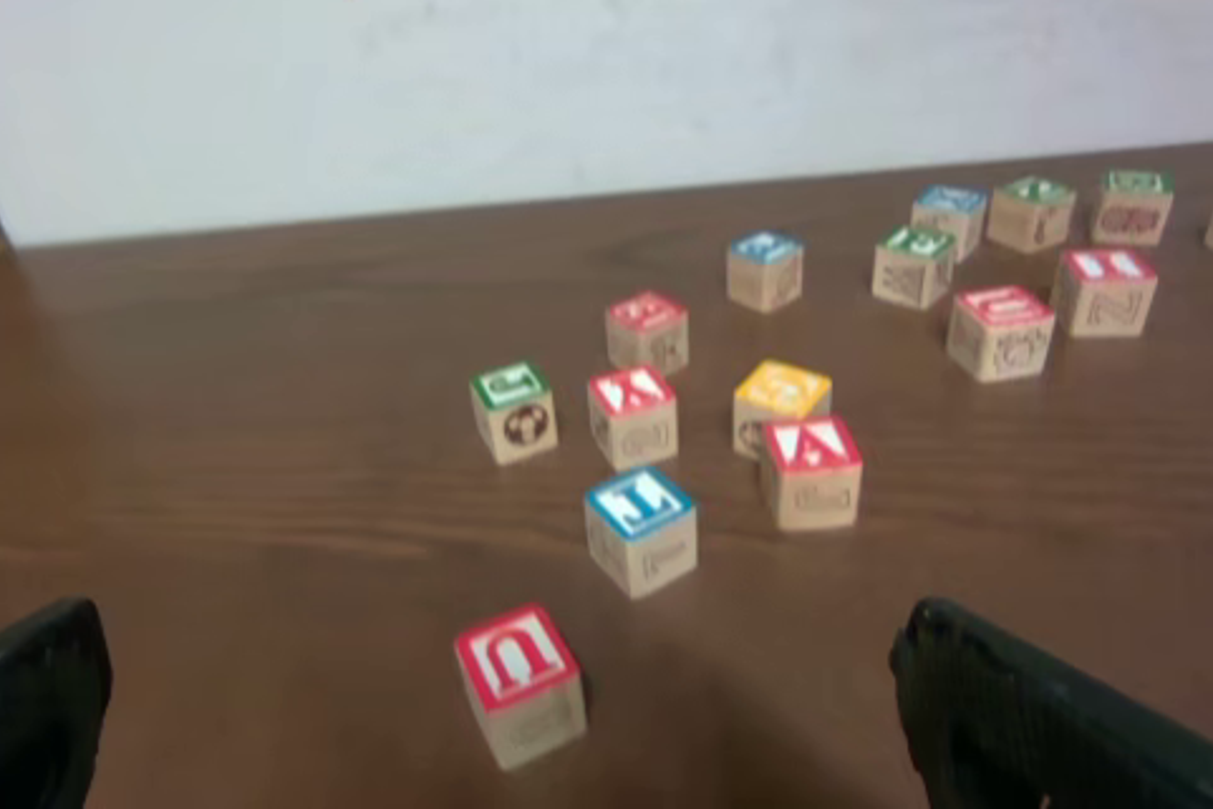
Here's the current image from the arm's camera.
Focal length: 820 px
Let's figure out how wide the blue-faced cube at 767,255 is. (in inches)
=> 1.5 inches
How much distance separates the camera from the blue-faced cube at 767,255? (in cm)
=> 43.0 centimeters
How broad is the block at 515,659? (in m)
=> 0.032 meters
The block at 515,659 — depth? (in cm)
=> 24.7 centimeters
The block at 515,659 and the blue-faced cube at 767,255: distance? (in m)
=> 0.270 meters
